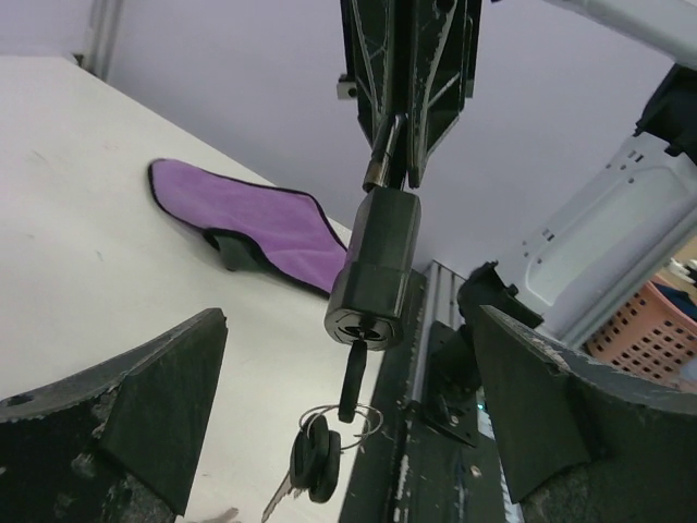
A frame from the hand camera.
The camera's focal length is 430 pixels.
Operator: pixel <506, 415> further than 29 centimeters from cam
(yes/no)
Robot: no
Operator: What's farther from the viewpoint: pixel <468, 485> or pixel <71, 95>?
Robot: pixel <71, 95>
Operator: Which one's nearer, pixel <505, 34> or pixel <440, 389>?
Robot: pixel <440, 389>
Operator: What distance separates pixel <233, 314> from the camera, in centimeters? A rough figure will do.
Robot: 44
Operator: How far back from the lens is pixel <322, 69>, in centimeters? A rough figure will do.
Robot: 72
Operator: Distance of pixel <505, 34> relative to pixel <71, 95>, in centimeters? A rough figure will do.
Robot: 66
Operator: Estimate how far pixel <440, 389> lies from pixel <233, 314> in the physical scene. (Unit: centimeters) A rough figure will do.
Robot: 25
